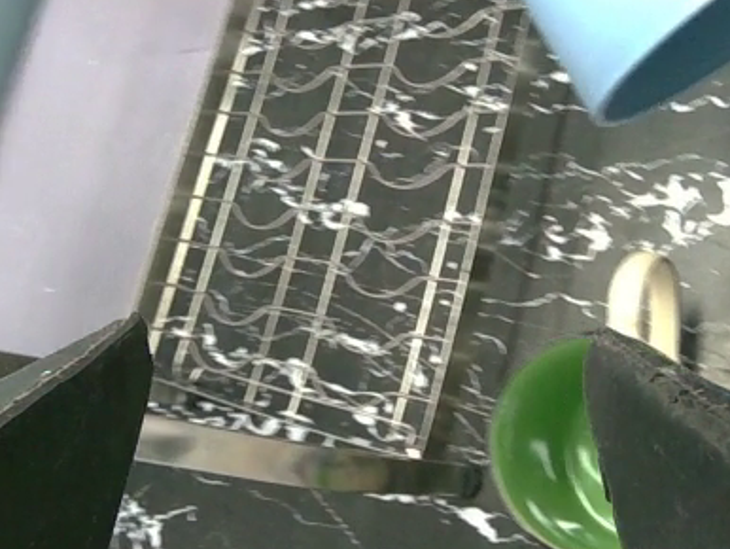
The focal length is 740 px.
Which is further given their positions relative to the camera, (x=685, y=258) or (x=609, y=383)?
(x=685, y=258)

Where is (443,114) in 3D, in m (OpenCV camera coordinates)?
(0.060, -0.121, 0.559)

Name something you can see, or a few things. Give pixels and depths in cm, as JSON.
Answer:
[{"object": "green-lined cream mug", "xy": [547, 457], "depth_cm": 39.8}]

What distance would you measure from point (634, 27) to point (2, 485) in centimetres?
14.4

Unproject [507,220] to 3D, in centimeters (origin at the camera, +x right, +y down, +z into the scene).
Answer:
(9.7, -3.7, 50.5)

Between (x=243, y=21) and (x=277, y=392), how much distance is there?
35.0 cm

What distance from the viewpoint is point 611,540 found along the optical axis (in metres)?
0.383

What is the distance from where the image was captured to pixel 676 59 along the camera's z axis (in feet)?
0.675

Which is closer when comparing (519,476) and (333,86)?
(519,476)

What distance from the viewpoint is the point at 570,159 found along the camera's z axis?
0.491 metres

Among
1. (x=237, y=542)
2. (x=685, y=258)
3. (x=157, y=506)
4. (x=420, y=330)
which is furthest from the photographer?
(x=157, y=506)

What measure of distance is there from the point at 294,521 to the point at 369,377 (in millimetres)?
117

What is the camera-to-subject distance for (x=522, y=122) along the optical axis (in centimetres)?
51.8

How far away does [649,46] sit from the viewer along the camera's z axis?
15.5 centimetres

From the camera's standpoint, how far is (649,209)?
452 mm

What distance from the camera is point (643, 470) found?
0.116 m

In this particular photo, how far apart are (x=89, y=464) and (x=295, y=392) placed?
1.477ft

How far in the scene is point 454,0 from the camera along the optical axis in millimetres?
581
